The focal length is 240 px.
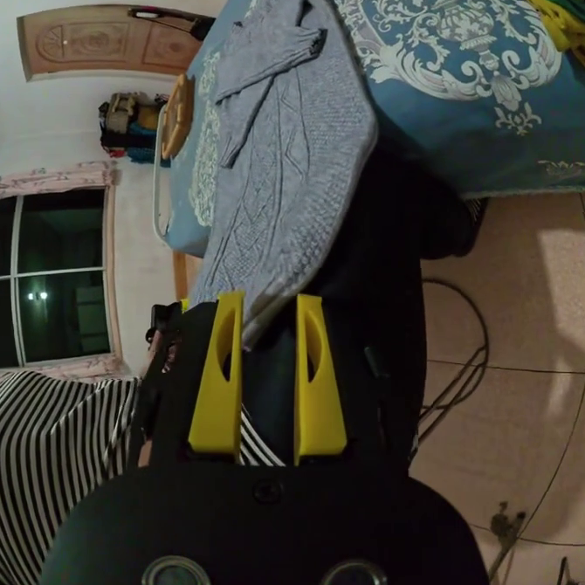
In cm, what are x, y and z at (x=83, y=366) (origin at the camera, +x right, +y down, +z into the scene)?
(-248.1, 86.5, 214.7)

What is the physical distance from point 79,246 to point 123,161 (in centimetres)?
131.9

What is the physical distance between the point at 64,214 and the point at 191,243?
121.52 inches

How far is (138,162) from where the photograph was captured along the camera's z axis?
2704mm

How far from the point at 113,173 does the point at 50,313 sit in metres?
2.099

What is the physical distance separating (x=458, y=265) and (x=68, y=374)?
3.568 metres

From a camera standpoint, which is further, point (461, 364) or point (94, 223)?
point (94, 223)

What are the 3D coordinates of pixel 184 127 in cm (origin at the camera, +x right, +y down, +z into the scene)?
(-45.2, -73.3, 86.5)

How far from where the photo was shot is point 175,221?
1080 mm

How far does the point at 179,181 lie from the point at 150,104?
255.1 cm

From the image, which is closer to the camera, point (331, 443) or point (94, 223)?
point (331, 443)

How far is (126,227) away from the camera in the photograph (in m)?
2.657

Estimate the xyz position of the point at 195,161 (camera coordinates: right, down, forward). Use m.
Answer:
(-0.370, -0.520, 0.833)

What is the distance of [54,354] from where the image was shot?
219.2 cm

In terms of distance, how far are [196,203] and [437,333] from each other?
0.922 m

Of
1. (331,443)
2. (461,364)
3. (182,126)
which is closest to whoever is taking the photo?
(331,443)

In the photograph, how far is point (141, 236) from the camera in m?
2.772

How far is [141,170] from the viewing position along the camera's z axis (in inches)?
108.59

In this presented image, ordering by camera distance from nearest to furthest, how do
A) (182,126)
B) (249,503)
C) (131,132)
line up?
(249,503)
(182,126)
(131,132)

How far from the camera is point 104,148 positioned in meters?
2.297

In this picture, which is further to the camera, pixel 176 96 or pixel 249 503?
pixel 176 96

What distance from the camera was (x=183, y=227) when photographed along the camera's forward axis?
95.9cm

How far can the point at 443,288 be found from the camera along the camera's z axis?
0.672 m
